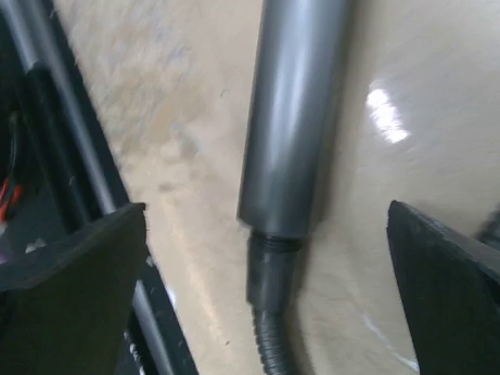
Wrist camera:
**Question:** In this image, how far are the gripper's fingertips from the long thin black ribbed hose seen at <280, 370>? (Unit: inches) Reply in plain English.
**Answer:** Roughly 2.7 inches.

